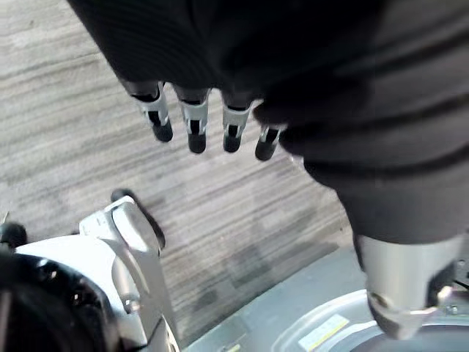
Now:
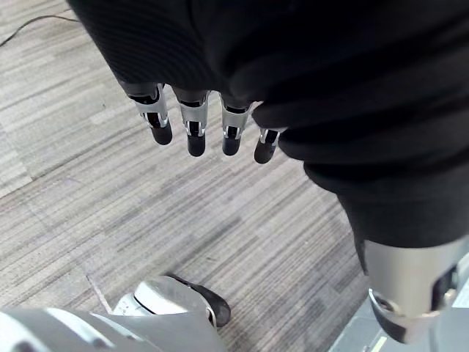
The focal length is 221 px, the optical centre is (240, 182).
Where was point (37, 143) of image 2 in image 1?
out of view
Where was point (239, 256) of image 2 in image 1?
hidden
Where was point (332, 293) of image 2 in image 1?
[228, 287]
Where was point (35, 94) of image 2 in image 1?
out of view
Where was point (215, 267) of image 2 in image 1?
hidden
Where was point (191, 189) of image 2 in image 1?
[117, 156]
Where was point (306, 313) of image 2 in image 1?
[199, 299]
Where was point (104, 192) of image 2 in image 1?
[15, 135]
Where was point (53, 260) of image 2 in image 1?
out of view
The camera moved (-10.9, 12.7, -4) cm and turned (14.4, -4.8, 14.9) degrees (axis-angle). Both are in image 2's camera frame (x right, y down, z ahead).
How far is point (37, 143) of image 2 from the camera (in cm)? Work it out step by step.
Same point in image 1: out of view, so can't triangulate
Depth ≈ 61.8 cm
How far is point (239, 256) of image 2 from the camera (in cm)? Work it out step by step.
Same point in image 1: hidden, so can't triangulate
Depth ≈ 53.1 cm
